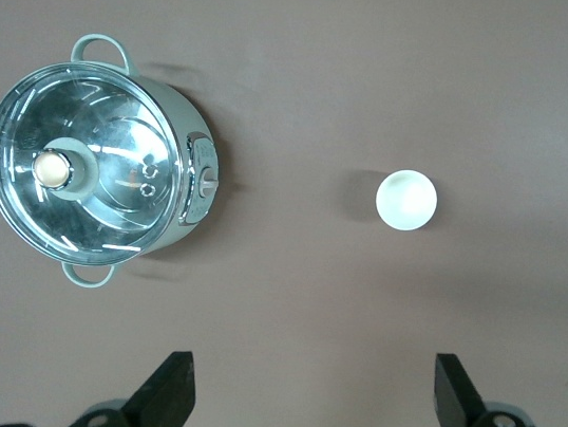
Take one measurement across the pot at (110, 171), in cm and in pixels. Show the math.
True size ≈ 26.2 cm
Edge pixels: (9, 223), (186, 99)
Size in pixels = √((186 − 9)² + (223 − 99)²) = 216 px
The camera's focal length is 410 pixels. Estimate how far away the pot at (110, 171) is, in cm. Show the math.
Depth = focal length × true size / size in pixels = 410 × 26.2 / 216 = 49.7 cm
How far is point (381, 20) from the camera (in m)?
0.570
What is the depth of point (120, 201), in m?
0.538
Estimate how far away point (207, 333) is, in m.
0.655
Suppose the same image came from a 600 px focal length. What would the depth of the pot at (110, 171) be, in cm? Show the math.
Depth = focal length × true size / size in pixels = 600 × 26.2 / 216 = 72.8 cm
